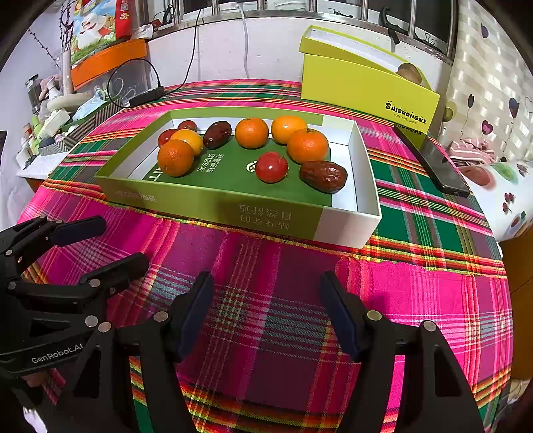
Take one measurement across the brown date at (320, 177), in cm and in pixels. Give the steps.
True size ≈ 2.5 cm
Edge pixels: (316, 189), (328, 161)
Size in pixels = √((328 - 316)² + (189 - 161)²) = 30 px
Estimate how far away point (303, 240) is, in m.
0.143
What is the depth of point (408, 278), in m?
0.120
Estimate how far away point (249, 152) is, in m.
0.210
